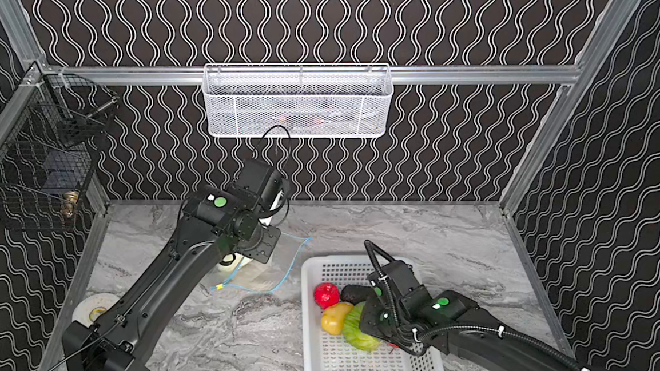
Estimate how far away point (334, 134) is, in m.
0.93
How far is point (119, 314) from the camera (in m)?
0.47
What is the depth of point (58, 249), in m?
1.06
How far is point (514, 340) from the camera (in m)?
0.53
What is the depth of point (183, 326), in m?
0.98
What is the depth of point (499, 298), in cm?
103.1
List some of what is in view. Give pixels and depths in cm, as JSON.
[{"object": "small red toy apple", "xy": [327, 295], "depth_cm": 97.1}]
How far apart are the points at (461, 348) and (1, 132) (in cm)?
87.1
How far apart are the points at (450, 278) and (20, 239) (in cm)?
99.6
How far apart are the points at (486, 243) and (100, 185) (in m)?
1.08
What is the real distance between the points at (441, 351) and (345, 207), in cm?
68.0
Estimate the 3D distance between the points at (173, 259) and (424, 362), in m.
0.59
